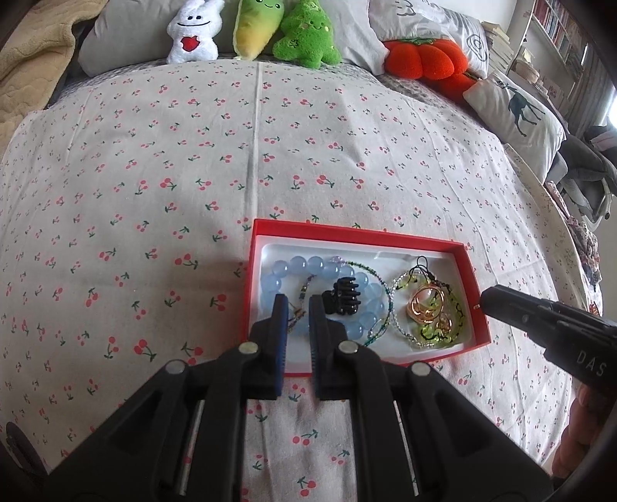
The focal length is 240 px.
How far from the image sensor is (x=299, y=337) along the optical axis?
0.128 metres

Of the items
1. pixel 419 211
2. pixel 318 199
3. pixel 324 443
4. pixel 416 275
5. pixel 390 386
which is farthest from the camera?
pixel 419 211

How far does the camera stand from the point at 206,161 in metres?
0.224

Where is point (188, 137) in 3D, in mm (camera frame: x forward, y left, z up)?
(240, 130, 126)

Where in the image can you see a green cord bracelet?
(431, 331)

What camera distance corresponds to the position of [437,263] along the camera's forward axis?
0.173 metres

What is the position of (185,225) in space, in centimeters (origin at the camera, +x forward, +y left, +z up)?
(18.4, 9.5, 1.5)

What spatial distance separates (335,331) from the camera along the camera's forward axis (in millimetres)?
91

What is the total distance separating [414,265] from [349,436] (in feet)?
0.458

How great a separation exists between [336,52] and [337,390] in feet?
2.022

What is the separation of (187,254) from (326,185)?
0.146m

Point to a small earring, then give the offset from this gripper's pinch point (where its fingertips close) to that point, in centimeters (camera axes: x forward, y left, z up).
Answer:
[294, 318], offset (0.3, 0.2, -0.9)

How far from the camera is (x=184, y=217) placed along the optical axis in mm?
187

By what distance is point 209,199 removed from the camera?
200mm

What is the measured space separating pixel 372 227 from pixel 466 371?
174mm

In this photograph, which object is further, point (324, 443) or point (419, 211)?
point (419, 211)

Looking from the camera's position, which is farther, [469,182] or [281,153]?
[469,182]

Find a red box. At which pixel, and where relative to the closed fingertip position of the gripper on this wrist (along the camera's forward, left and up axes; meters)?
(358,235), offset (0.029, -0.041, 0.040)

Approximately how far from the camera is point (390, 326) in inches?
5.62

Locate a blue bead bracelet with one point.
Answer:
(292, 266)

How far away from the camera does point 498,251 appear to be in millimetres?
253
